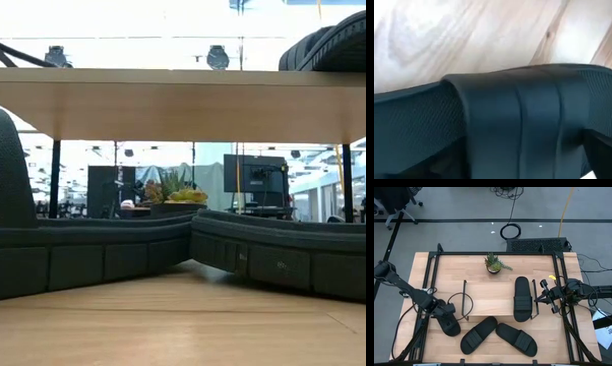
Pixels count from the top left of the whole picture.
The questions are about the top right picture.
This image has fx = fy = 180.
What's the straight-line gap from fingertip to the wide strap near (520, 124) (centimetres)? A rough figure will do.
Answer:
Approximately 2 cm.
